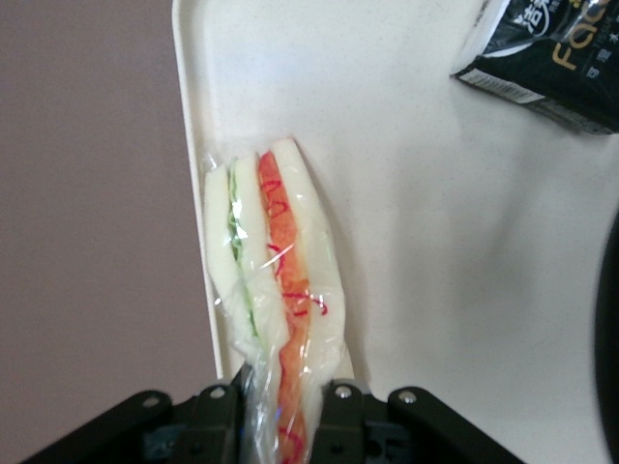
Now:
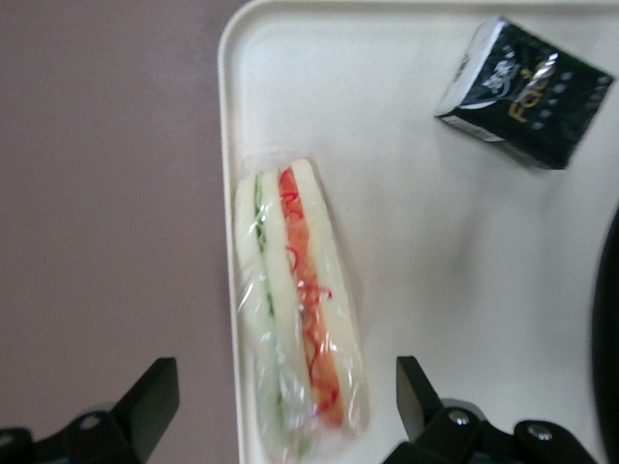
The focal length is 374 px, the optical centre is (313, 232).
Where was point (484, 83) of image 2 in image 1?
[515, 20]
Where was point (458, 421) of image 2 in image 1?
on the gripper
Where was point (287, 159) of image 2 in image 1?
[268, 141]
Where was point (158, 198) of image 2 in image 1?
[120, 198]
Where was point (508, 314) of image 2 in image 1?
[557, 324]
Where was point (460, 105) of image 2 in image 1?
[483, 54]
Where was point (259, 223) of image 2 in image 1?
[233, 221]
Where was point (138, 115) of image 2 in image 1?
[91, 100]
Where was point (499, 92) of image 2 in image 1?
[537, 30]
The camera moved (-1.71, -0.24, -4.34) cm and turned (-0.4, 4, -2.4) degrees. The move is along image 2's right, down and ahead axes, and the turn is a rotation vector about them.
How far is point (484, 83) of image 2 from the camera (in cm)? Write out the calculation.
Same point in image 1: (515, 20)
Lens distortion: small
Corrected for the turn = (515, 20) rotated by (0.4, -4, 2.4) degrees = (491, 32)
Shift in y = 32 - 83 = -51 px
Pixels from centre = 32 - 232 = -200 px
Depth = (focal length * move down - pixels from centre * move ahead) / shift = (374 * (-0.24) - (-200) * (-4.34)) / (-51) = (-89.76 - 868) / (-51) = -957.76 / (-51) = 18.8 cm
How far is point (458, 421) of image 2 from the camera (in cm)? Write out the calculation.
Same point in image 1: it moves with the camera, so can't triangulate
Estimated depth ≈ 9.3 cm
